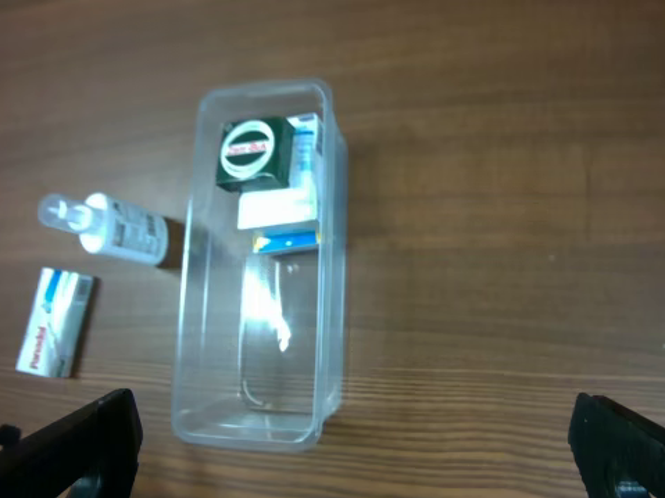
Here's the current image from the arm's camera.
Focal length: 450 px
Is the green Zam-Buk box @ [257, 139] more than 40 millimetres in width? Yes.
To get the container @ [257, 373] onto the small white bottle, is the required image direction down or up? Up.
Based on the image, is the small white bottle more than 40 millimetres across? Yes.
